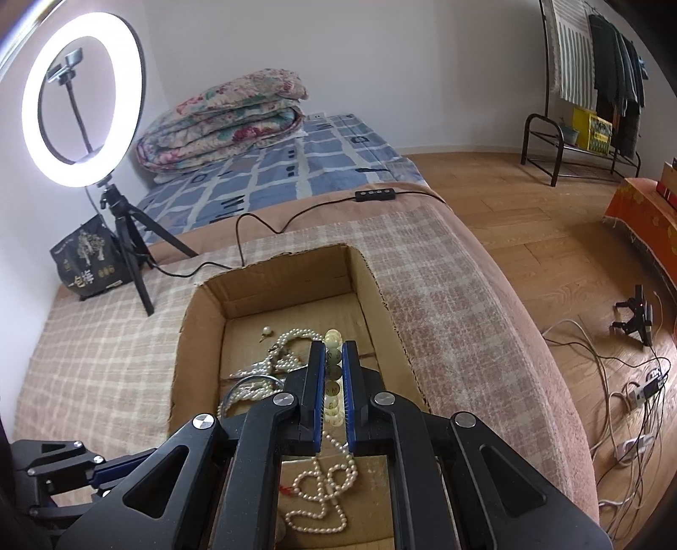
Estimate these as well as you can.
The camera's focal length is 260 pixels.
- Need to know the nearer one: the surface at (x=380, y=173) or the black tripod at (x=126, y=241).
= black tripod at (x=126, y=241)
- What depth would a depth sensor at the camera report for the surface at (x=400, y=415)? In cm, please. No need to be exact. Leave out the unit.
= 7
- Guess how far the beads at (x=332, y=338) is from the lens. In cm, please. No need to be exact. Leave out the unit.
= 12
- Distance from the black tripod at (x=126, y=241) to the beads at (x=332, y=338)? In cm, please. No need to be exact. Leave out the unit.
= 35
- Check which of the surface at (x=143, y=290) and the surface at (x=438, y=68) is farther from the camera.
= surface at (x=438, y=68)
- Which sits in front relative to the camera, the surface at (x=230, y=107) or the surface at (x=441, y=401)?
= surface at (x=441, y=401)
